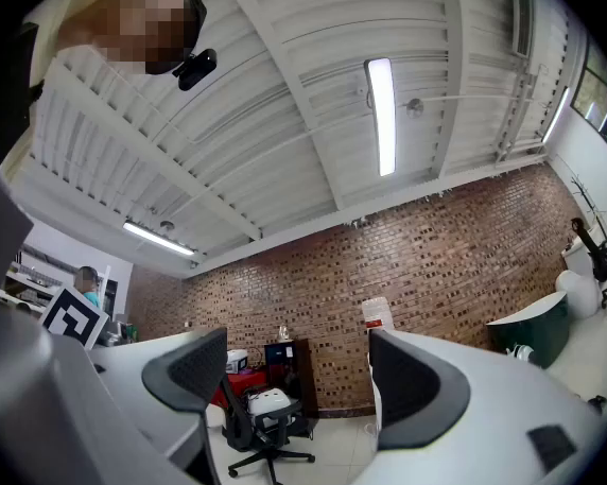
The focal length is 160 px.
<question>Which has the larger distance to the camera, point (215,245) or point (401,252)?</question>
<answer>My answer is point (215,245).</answer>
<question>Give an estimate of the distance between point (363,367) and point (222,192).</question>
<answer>About 2.78 m.</answer>
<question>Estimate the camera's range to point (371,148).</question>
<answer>Approximately 1.75 m.</answer>
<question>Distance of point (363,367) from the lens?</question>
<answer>Around 1.45 m.</answer>
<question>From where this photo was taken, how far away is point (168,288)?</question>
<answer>Its depth is about 3.39 m.</answer>
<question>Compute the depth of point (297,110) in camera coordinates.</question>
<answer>Estimated at 1.29 m.</answer>
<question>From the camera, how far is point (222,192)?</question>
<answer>I'd say 1.97 m.</answer>
